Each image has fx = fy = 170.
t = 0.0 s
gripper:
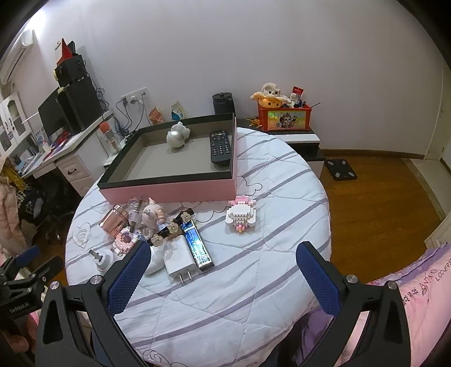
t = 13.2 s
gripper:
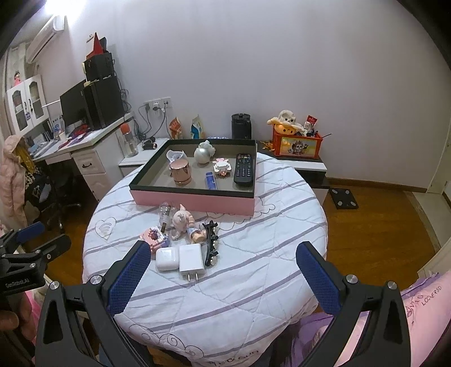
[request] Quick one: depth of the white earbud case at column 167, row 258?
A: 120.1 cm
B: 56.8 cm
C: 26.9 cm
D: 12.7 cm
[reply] C
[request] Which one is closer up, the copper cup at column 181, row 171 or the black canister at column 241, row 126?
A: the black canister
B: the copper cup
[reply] B
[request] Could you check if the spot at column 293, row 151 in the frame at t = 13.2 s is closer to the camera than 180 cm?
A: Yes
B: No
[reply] A
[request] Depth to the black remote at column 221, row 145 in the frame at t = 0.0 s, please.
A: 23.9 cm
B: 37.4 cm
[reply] B
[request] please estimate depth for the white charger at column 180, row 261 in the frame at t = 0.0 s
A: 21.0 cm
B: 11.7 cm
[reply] A
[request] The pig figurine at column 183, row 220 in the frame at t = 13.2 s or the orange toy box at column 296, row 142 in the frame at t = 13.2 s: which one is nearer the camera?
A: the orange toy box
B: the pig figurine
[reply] B
